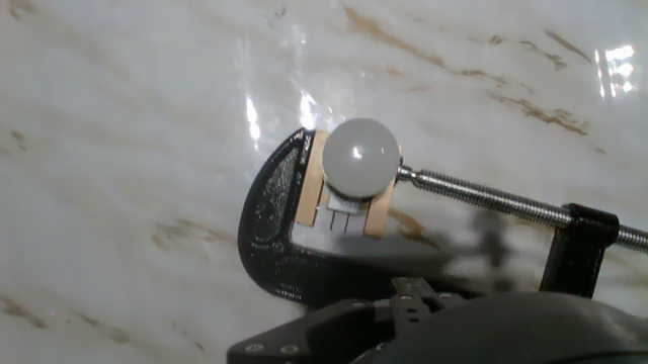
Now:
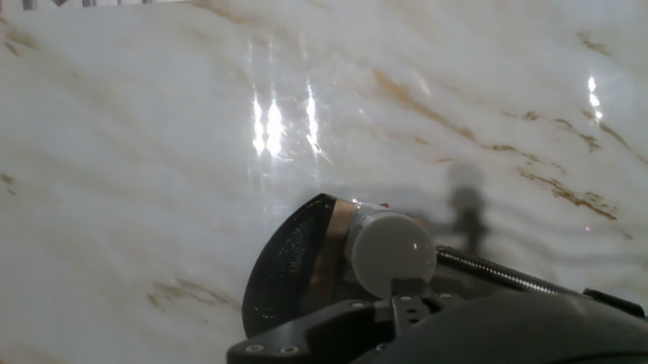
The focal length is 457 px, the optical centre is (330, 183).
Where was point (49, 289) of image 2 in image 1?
[59, 235]
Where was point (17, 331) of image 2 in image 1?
[33, 275]
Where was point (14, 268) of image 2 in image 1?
[26, 217]
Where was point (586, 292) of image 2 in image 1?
[565, 206]
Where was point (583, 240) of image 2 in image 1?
[556, 155]
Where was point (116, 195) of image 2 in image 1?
[114, 143]
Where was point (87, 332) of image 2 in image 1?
[97, 272]
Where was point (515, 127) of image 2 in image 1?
[482, 52]
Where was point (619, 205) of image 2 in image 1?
[588, 119]
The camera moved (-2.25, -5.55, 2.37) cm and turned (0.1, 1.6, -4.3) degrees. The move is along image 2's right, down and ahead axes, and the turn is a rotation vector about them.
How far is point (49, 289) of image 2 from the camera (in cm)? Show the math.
In image 1: (59, 235)
Lens distortion: small
With the camera's turn undone = (59, 235) rotated by (-0.1, -1.6, 4.3) degrees = (38, 215)
Shift in y = 215 - 289 = -74 px
Pixels from centre = 215 - 183 = 32 px
Depth = (focal length * move down - pixels from centre * move ahead) / shift = (457 * (-5.55) - 32 * 2.37) / (-74) = (-2536.35 - 75.84) / (-74) = -2612.19 / (-74) = 35.3 cm
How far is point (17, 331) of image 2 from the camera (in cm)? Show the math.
In image 1: (33, 275)
Lens distortion: small
With the camera's turn undone = (33, 275) rotated by (-0.1, -1.6, 4.3) degrees = (8, 254)
Shift in y = 254 - 331 = -77 px
Pixels from centre = 254 - 183 = 71 px
Depth = (focal length * move down - pixels from centre * move ahead) / shift = (457 * (-5.55) - 71 * 2.37) / (-77) = (-2536.35 - 168.27) / (-77) = -2704.62 / (-77) = 35.1 cm
